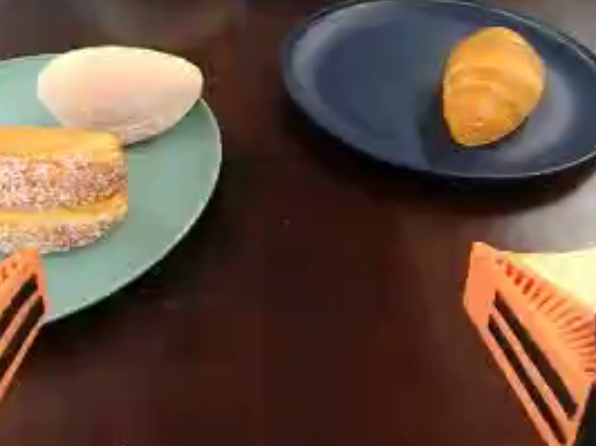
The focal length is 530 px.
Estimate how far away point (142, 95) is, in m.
0.352
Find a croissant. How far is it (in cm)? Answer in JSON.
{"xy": [491, 95], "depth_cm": 36.2}
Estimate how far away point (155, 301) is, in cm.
28.1
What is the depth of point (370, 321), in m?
0.271
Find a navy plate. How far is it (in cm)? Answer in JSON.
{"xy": [361, 66], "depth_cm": 44.4}
